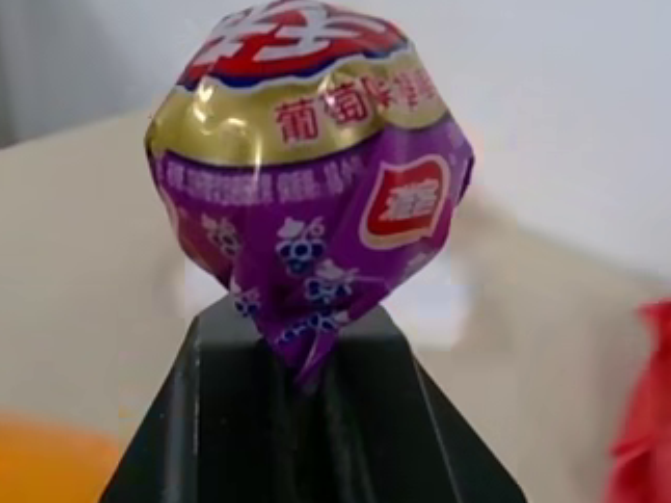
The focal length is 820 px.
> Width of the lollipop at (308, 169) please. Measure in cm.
Close to 3 centimeters.
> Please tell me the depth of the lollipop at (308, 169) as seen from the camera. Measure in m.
The camera is 0.07 meters from the lollipop at (308, 169).
